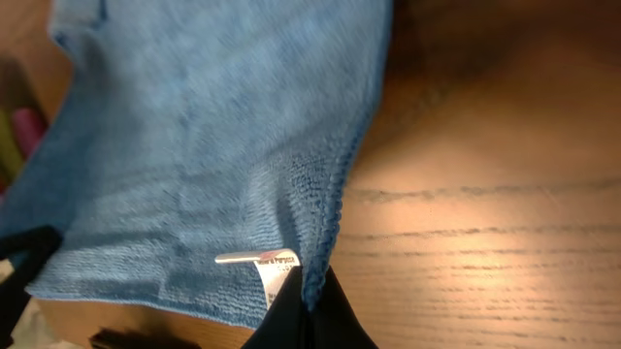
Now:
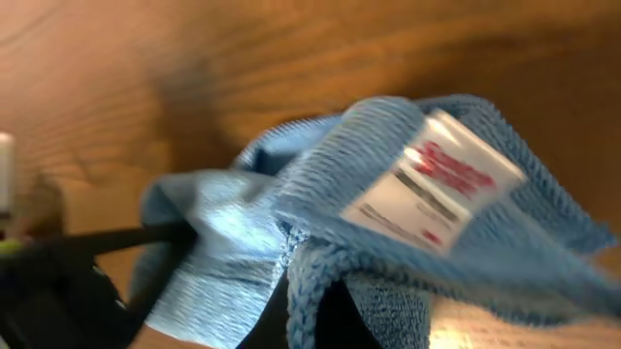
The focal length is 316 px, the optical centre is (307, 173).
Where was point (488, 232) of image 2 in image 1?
out of view
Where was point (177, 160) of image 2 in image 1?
out of view
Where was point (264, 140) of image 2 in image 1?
out of view
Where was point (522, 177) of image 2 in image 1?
out of view
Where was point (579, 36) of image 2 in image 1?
out of view
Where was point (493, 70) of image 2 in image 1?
out of view
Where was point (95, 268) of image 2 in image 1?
moved
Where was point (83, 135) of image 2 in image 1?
out of view
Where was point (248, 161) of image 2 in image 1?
out of view
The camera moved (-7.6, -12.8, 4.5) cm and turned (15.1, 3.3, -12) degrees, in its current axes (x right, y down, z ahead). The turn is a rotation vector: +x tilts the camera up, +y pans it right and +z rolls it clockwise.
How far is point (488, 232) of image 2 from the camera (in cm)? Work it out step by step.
In image 1: out of view, so can't triangulate
Estimated depth: about 11.4 cm
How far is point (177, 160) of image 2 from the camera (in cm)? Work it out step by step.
In image 1: out of view, so can't triangulate
Estimated depth: about 23.6 cm
